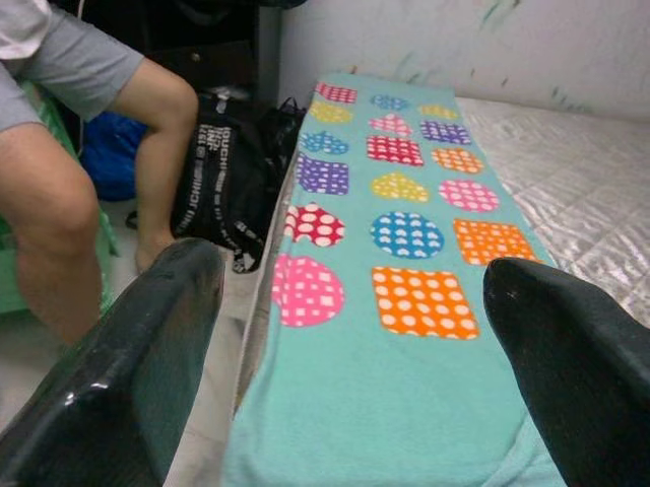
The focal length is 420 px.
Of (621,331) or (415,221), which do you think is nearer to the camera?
(621,331)

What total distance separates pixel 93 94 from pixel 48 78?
0.076m

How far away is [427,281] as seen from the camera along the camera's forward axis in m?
0.628

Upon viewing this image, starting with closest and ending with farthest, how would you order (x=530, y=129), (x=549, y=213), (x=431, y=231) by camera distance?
(x=431, y=231) → (x=549, y=213) → (x=530, y=129)

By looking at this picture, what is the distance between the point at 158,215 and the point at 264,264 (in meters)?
0.445

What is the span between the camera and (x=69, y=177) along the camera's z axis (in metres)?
0.596

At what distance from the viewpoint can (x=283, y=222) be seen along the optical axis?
0.702 metres

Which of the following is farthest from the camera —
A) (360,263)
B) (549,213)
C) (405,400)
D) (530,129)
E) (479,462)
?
(530,129)

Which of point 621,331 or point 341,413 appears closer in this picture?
point 621,331

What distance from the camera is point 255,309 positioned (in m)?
0.596

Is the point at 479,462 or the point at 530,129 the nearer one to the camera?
the point at 479,462

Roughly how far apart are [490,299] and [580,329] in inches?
1.29

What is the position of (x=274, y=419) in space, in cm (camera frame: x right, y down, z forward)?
(-5.7, 17.8, 41.3)

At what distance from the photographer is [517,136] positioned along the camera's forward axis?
120.3cm

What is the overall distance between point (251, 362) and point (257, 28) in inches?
34.73

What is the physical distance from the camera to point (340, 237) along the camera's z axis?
68.9cm

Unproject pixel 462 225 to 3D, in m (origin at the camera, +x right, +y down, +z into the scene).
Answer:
(0.245, -0.032, 0.772)

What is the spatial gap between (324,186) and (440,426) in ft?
1.667

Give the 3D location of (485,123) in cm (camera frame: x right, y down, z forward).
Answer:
(47.4, -36.7, 126.5)

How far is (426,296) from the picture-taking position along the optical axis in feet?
1.964

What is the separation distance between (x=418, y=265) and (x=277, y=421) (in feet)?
1.123

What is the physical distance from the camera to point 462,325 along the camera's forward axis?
0.558 metres

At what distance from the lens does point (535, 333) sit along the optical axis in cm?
8.1
